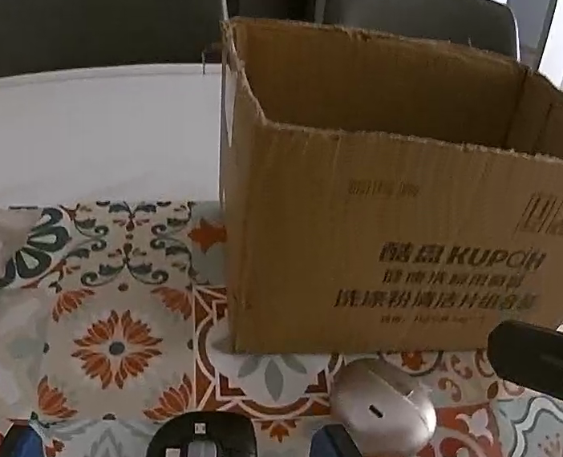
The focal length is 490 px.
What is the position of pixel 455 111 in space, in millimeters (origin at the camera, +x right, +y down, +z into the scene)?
(132, -89, 349)

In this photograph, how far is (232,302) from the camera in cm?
26.5

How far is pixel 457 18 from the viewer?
0.805m

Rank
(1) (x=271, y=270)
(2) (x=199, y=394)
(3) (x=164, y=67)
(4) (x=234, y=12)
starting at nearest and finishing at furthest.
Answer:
(1) (x=271, y=270) → (2) (x=199, y=394) → (3) (x=164, y=67) → (4) (x=234, y=12)

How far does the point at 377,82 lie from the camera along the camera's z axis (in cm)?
32.8

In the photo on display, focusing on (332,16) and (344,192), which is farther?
(332,16)

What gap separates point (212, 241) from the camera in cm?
35.9

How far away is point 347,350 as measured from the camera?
11.39 inches

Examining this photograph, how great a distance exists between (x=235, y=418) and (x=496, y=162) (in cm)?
17.4

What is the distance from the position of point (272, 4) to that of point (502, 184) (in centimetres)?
155.2

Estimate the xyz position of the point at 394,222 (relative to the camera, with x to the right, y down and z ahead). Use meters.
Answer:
(0.051, -0.004, 0.221)

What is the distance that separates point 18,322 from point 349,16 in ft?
2.385

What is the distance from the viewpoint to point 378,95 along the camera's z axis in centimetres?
33.4

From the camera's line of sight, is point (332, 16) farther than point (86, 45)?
Yes

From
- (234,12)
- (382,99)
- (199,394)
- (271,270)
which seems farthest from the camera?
(234,12)

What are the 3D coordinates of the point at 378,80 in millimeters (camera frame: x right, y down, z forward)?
(70, -102, 327)

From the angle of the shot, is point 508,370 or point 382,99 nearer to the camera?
point 508,370

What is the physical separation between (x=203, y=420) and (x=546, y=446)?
0.222 metres

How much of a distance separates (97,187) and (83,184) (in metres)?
0.014

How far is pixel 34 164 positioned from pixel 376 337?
1.102 ft

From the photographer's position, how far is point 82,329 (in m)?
0.285

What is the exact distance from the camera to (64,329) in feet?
0.925

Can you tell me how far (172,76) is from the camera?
58.0 centimetres
